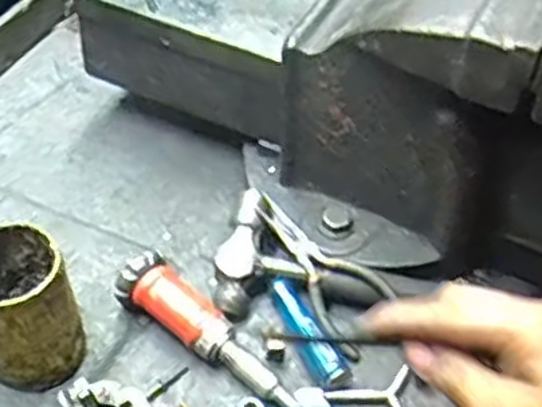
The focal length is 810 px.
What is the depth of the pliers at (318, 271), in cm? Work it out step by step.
Edge pixels: (257, 197), (395, 296)
True size parallel to the image plane ≈ 14.2 cm
Size in pixels = √((395 - 257)² + (296 - 197)²) = 170 px
Distance = focal length · true size / size in pixels = 810 · 14.2 / 170 = 67.7 cm
